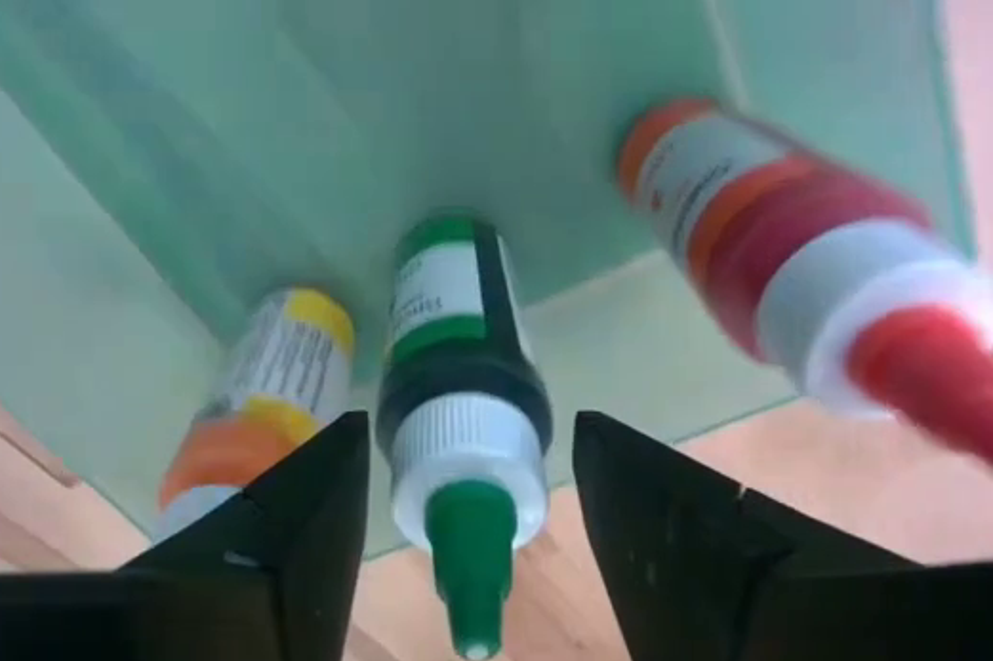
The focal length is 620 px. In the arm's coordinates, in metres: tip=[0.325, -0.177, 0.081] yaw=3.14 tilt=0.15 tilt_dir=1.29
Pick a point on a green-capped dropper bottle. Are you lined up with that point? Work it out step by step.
Green-capped dropper bottle: at (460, 412)
Where the gripper would land: (488, 448)
Gap right in the picture: about -0.005 m
Gap up in the picture: about 0.012 m
Picture right, in the arm's axes = (cos(yaw), sin(yaw)) = (cos(3.14), sin(3.14)) = (-1.000, 0.002)
Picture up, in the arm's axes = (-sin(yaw), cos(yaw)) = (-0.002, -1.000)
Move = gap right * picture right + gap up * picture up = -0.005 * (-1.000, 0.002) + 0.012 * (-0.002, -1.000) = (0.005, -0.012) m
Target = tip + move = (0.325, -0.177) + (0.005, -0.012) = (0.330, -0.189) m
Distance to move = sqrt(0.005^2 + (-0.012)^2) = 0.013 m
Lined up (within 0.02 m)? 0.013 < 0.02, so yes
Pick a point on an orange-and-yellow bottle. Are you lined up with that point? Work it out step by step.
Orange-and-yellow bottle: at (248, 412)
Where the gripper would land: (488, 448)
Gap right in the picture: about -0.051 m
Gap up in the picture: about -0.010 m, after correcting for the viewing angle (in raw pixels, the point is above the landing spot)
Picture right, in the arm's axes = (cos(yaw), sin(yaw)) = (cos(3.14), sin(3.14)) = (-1.000, 0.002)
Picture up, in the arm's axes = (-sin(yaw), cos(yaw)) = (-0.002, -1.000)
Move = gap right * picture right + gap up * picture up = -0.051 * (-1.000, 0.002) + (-0.010) * (-0.002, -1.000) = (0.051, 0.010) m
Target = tip + move = (0.325, -0.177) + (0.051, 0.010) = (0.376, -0.167) m
Distance to move = sqrt(0.051^2 + 0.010^2) = 0.052 m
Lined up (within 0.02 m)? 0.052 >= 0.02, so no
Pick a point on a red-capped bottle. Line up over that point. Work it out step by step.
Red-capped bottle: at (810, 267)
Where the gripper would land: (488, 448)
Gap right in the picture: about 0.045 m
Gap up in the picture: about 0.035 m
Picture right, in the arm's axes = (cos(yaw), sin(yaw)) = (cos(3.14), sin(3.14)) = (-1.000, 0.002)
Picture up, in the arm's axes = (-sin(yaw), cos(yaw)) = (-0.002, -1.000)
Move = gap right * picture right + gap up * picture up = 0.045 * (-1.000, 0.002) + 0.035 * (-0.002, -1.000) = (-0.045, -0.035) m
Target = tip + move = (0.325, -0.177) + (-0.045, -0.035) = (0.280, -0.212) m
Distance to move = sqrt((-0.045)^2 + (-0.035)^2) = 0.057 m
Already lined up (within 0.02 m)? 0.057 >= 0.02, so no
